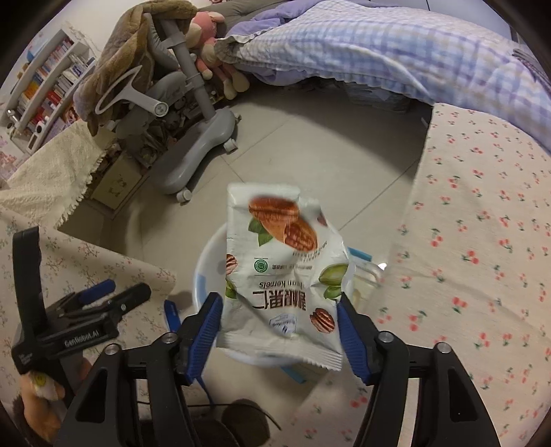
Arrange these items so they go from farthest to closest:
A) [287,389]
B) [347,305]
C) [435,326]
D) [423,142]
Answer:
[423,142] > [287,389] > [435,326] > [347,305]

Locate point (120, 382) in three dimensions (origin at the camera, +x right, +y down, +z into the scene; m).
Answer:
(-0.055, 0.049, 0.046)

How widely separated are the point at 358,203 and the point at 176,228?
2.339 feet

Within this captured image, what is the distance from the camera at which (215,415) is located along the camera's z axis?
41.7 cm

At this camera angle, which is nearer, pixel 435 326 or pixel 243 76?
pixel 435 326

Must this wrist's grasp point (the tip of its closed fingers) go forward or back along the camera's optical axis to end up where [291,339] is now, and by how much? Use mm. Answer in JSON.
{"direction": "back", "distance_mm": 18}

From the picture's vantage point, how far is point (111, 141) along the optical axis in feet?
2.860

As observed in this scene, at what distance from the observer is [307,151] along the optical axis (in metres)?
0.724

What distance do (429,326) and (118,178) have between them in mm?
1673

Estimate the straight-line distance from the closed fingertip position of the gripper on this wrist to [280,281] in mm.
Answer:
22

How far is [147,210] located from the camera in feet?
3.423

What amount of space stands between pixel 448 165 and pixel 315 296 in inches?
8.86

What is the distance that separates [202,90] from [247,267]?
1.138 m

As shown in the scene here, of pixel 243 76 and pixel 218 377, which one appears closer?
pixel 218 377

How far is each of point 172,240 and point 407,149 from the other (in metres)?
0.957

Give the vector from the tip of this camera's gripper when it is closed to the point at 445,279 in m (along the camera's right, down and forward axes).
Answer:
(0.142, -0.005, 0.008)

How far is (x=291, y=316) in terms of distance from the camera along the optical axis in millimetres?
113

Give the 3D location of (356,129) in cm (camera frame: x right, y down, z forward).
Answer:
(30.1, -42.8, 68.1)

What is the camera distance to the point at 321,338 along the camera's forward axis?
4.22 inches

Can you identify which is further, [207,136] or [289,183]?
[207,136]

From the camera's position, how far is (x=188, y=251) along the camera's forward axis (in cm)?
74.3

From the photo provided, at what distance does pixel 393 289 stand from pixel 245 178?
725 mm

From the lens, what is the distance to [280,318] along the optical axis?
0.112 m

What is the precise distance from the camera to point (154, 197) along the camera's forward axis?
1.066 m

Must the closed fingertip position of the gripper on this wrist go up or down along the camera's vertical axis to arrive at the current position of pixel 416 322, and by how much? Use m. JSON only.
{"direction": "down", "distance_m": 0.028}

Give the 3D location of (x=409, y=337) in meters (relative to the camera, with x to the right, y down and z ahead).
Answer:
(0.106, 0.076, 0.134)

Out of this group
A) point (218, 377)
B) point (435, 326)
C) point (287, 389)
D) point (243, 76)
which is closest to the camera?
point (435, 326)
